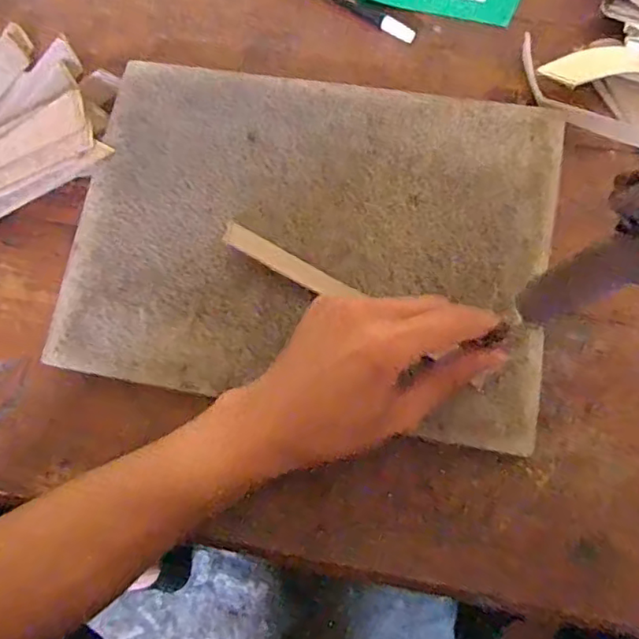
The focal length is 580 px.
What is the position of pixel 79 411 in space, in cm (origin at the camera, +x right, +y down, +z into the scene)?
(-15.1, 5.8, 36.7)

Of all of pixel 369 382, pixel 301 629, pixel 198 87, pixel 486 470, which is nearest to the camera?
pixel 369 382

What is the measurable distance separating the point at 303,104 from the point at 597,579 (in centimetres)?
33.9

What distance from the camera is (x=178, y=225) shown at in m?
0.37

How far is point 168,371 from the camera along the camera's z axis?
351 millimetres

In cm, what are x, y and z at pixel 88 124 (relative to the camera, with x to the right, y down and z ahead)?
(-15.2, -12.9, 38.2)

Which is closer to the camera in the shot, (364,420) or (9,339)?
(364,420)

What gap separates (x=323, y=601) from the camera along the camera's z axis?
2.338ft

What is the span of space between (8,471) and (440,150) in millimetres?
337

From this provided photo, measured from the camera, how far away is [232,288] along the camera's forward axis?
1.181 ft

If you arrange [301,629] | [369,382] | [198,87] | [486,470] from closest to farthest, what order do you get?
1. [369,382]
2. [486,470]
3. [198,87]
4. [301,629]

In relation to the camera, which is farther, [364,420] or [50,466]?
[50,466]

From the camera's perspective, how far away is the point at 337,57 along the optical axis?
15.93 inches

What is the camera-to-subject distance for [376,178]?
37.4cm

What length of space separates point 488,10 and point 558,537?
0.34 m

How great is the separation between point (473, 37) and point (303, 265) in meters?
0.21

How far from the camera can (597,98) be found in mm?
382

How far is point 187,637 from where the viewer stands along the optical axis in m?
0.71

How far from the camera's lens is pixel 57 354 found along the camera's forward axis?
14.07 inches

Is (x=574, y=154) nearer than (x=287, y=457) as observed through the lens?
No

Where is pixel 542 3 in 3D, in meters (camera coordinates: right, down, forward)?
(0.157, -0.222, 0.403)

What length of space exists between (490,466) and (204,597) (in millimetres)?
508

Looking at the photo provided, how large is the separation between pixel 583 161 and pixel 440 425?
0.672 ft
